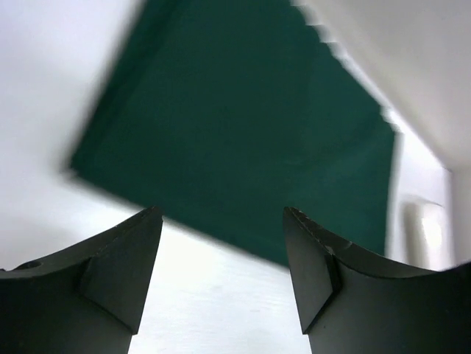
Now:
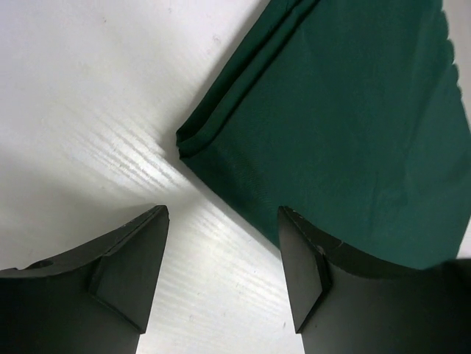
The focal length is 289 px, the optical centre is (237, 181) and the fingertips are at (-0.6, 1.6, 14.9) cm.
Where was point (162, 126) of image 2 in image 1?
[59, 151]
